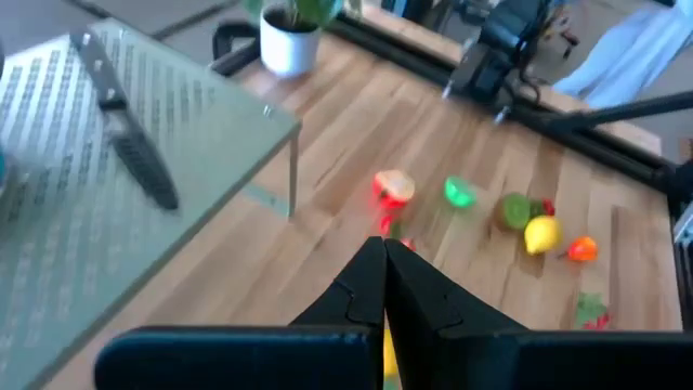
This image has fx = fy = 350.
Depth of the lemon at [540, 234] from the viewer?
I'd say 0.442 meters.
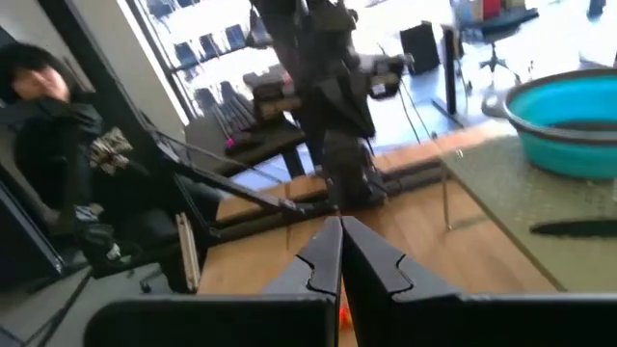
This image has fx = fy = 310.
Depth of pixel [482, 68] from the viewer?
I'd say 3.146 meters.
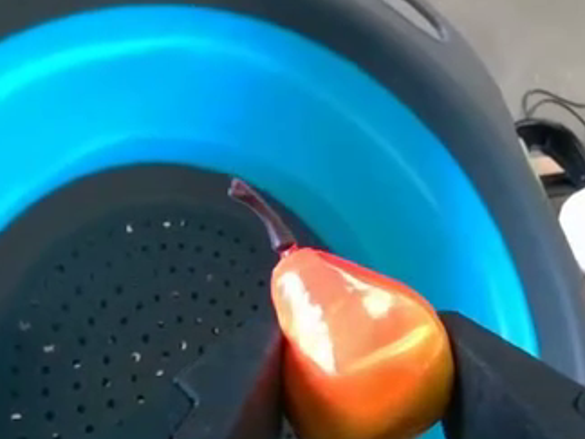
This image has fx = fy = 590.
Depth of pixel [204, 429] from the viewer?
I'd say 0.063 meters.
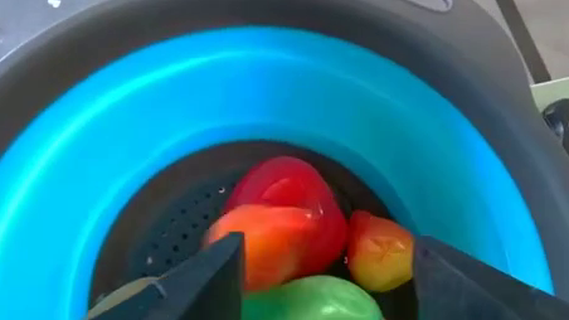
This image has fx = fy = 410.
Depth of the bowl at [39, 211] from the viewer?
I'd say 0.131 meters.
